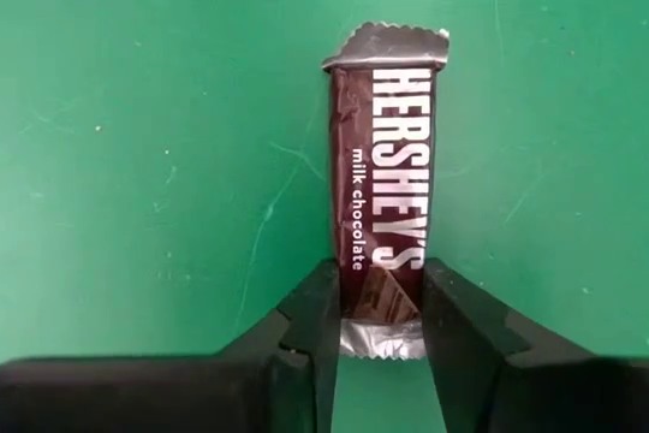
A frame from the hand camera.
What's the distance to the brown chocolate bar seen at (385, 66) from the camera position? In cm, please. The brown chocolate bar seen at (385, 66) is at a depth of 8.8 cm.
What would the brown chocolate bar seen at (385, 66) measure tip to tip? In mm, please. Tip to tip, the brown chocolate bar seen at (385, 66) measures about 67 mm.
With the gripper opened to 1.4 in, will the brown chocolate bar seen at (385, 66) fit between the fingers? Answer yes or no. Yes.
